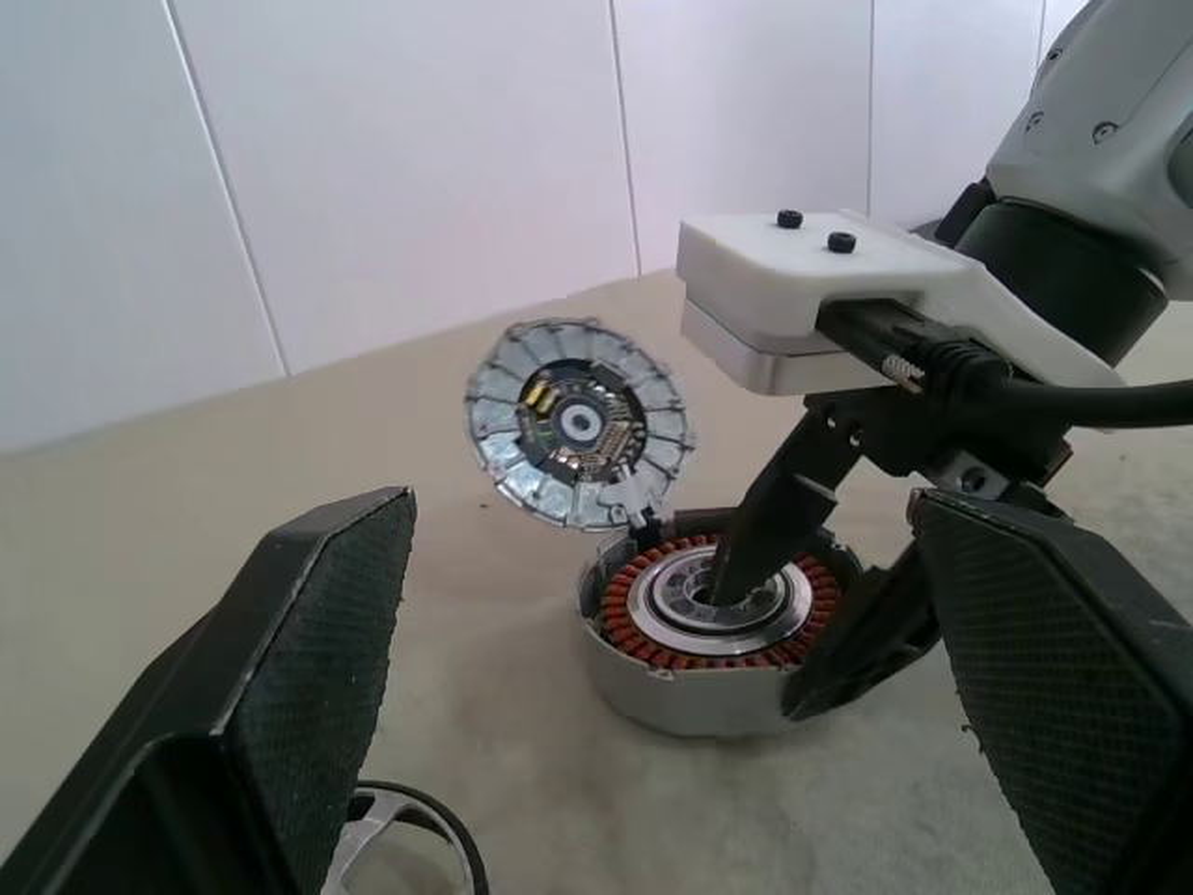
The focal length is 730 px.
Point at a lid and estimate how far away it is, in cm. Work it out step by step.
Pixel: (582, 433)
Edge pixels: (477, 368), (674, 478)
Apparent size = √((674 - 477)² + (478 - 368)²) = 226 px
True size ≈ 7.8 cm
Depth = focal length · true size / apparent size = 730 · 7.8 / 226 = 25.2 cm
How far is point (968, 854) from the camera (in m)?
0.171
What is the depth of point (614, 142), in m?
0.714
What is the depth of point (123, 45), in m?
0.474
